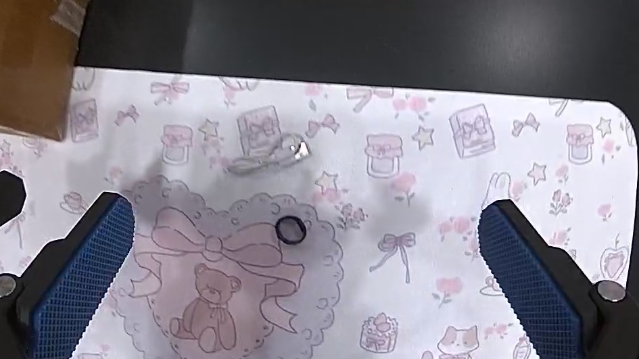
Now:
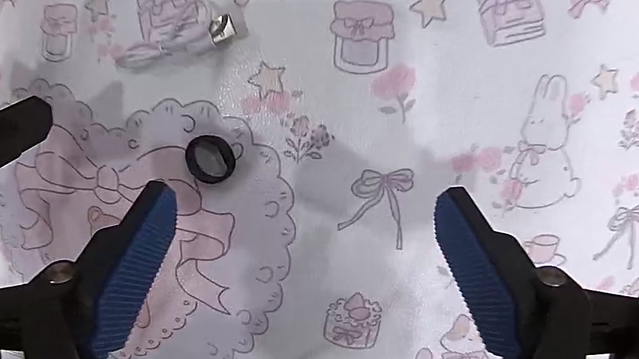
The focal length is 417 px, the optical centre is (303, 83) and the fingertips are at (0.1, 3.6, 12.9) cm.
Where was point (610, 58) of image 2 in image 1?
[540, 158]
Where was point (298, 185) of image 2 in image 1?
[345, 245]
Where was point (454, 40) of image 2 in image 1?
[438, 156]
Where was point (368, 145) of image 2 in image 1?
[388, 219]
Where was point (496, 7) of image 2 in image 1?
[464, 134]
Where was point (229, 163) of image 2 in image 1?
[302, 233]
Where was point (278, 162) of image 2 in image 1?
[333, 231]
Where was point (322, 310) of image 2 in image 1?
[359, 326]
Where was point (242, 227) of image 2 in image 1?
[308, 273]
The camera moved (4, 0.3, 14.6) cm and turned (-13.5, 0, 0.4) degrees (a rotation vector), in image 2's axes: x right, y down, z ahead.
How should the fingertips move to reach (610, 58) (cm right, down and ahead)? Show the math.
In image 1: (540, 158)
Lens distortion: too large to triangulate
Depth by eye ≈ 19.3 cm
Right of the camera ≈ 17.7 cm
Down from the camera ≈ -1.4 cm
From the fingertips = (right, down, depth) - fingertips = (17.7, -1.4, 19.3) - (0.1, 3.6, 12.9) = (17.6, -5.0, 6.4) cm
Is that point where the fingertips would close? no
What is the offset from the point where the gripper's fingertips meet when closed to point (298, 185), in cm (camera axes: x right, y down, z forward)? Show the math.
In image 1: (345, 245)
Lens distortion: too large to triangulate
Depth by eye ≈ 21.5 cm
Right of the camera = (x - centre x) * depth / focal length = (298 - 303) * 21.5 / 417 = -0.3 cm
Down from the camera = (y - centre y) * depth / focal length = (185 - 83) * 21.5 / 417 = 5.3 cm
From the fingertips = (right, down, depth) - fingertips = (-0.3, 5.3, 21.5) - (0.1, 3.6, 12.9) = (-0.4, 1.7, 8.6) cm
Is that point where the fingertips would close? no
